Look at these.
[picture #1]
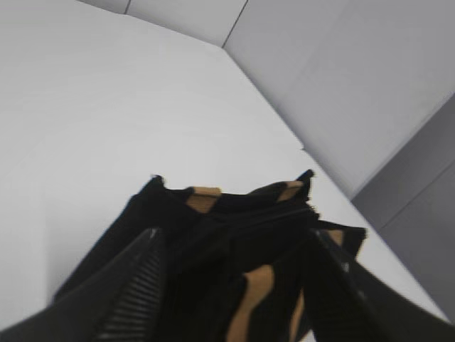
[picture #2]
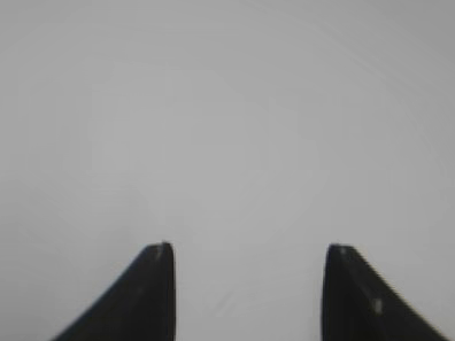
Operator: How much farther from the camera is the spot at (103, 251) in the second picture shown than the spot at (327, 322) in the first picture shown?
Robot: 0.208 meters
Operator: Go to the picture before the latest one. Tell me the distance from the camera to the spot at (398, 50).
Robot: 0.650 meters
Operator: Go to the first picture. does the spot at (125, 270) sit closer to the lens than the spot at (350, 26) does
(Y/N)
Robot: Y
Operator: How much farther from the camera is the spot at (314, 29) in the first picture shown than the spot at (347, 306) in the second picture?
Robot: 0.716 meters
